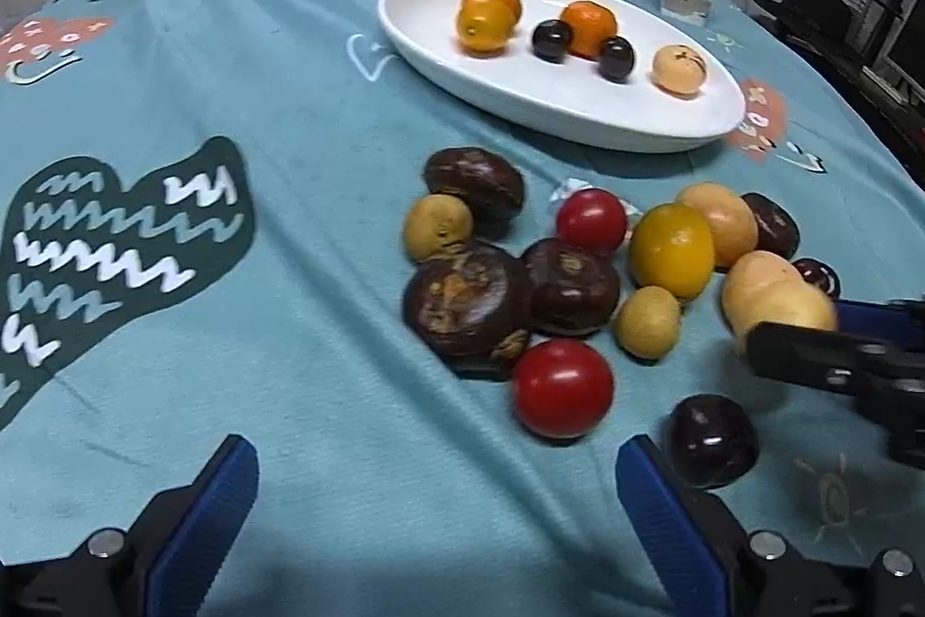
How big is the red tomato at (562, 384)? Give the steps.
Actual span ≈ 3.1 cm
Edge pixels: (562, 338), (562, 438)
Span in pixels = 438 − 338 = 100 px
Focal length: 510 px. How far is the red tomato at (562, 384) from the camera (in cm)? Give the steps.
Distance from the camera = focal length × actual span ÷ span in pixels = 510 × 3.1 ÷ 100 = 15.8 cm
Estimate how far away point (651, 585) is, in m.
0.13
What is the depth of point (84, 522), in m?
0.12
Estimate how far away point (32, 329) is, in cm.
15.6
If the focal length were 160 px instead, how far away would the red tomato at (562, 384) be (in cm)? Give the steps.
Distance from the camera = focal length × actual span ÷ span in pixels = 160 × 3.1 ÷ 100 = 5.0 cm
